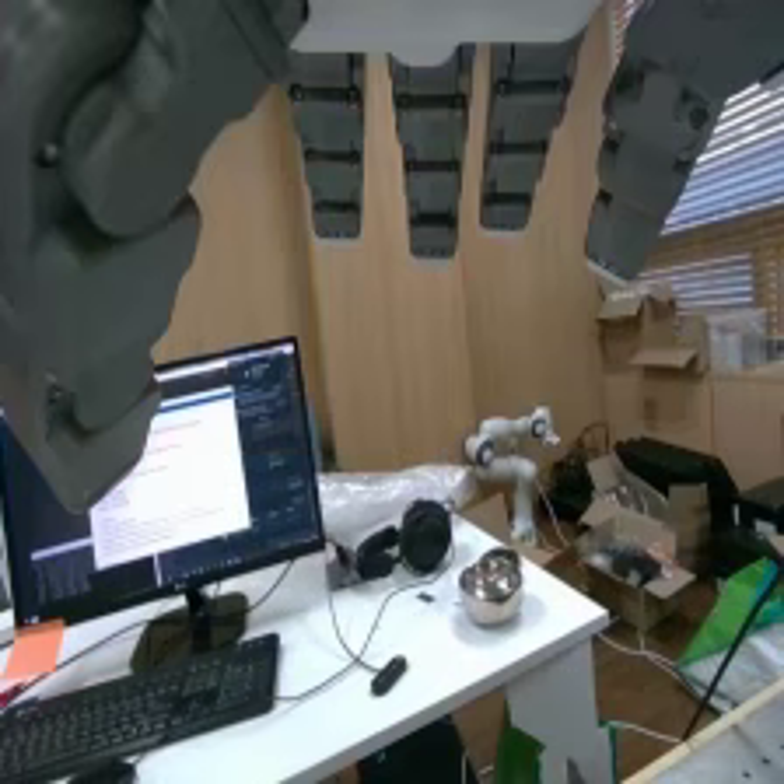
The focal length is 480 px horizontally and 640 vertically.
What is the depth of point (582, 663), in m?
0.764
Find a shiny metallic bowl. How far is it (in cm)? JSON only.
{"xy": [491, 589], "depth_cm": 80.1}
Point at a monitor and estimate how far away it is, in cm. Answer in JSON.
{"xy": [225, 484], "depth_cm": 91.9}
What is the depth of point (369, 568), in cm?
99.3
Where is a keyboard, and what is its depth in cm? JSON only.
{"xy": [134, 715], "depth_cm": 72.2}
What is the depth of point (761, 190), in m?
2.203
